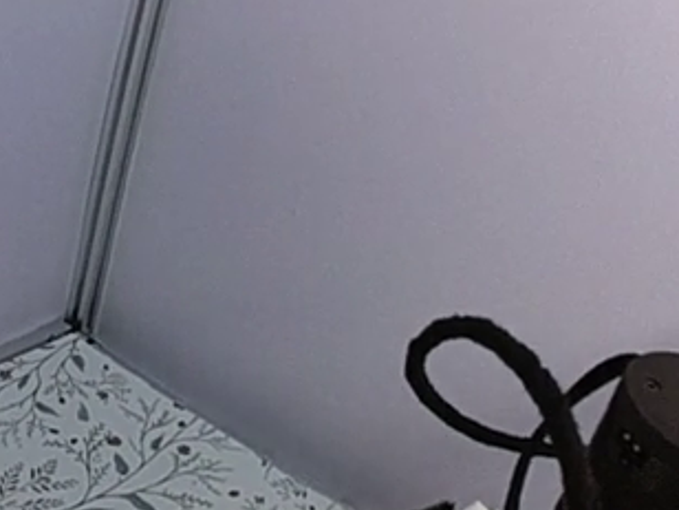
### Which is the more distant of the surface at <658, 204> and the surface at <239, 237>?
surface at <239, 237>

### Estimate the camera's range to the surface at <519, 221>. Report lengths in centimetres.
68.5

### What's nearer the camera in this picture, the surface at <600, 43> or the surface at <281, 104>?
surface at <600, 43>

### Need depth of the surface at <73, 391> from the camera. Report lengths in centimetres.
77.4

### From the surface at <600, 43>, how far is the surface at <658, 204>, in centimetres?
14.7

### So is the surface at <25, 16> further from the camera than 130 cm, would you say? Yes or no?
No.

